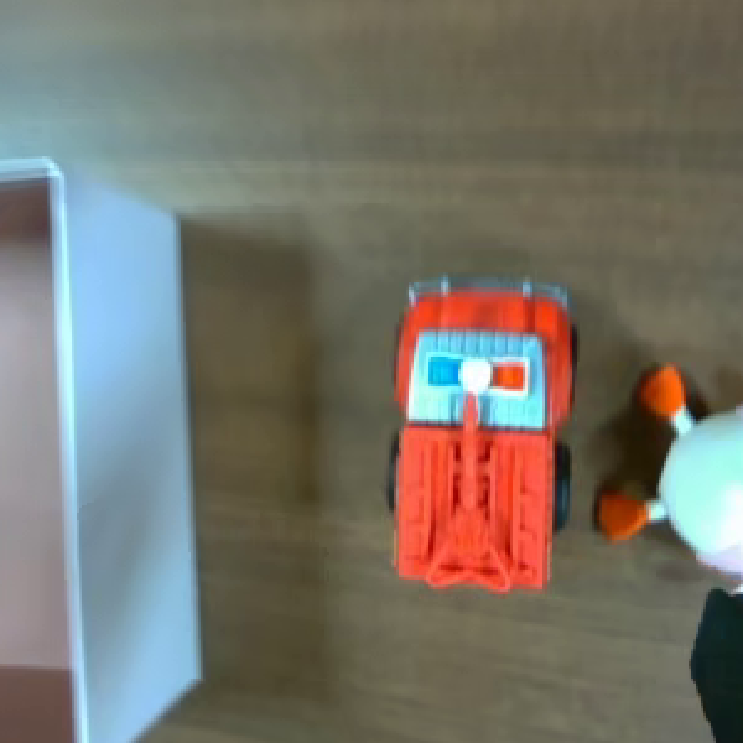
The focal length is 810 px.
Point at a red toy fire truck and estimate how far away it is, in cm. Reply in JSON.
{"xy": [484, 357], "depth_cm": 23.7}
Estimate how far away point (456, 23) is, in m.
0.316
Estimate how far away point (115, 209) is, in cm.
28.0
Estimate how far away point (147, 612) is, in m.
0.283
